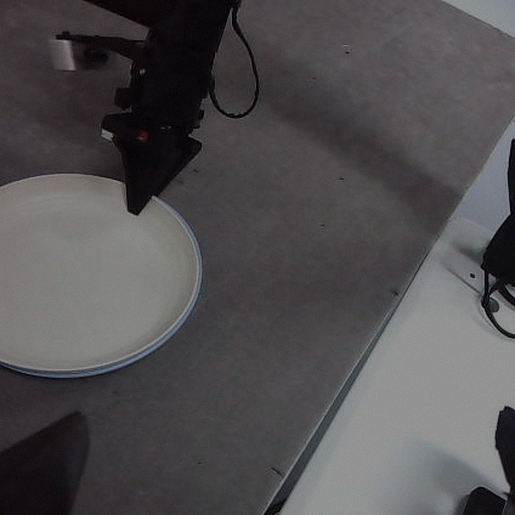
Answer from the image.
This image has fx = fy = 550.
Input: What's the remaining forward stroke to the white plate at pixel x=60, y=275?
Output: Looks like 35.5 cm.
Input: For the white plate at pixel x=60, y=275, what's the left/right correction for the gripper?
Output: About 20.7 cm to the left.
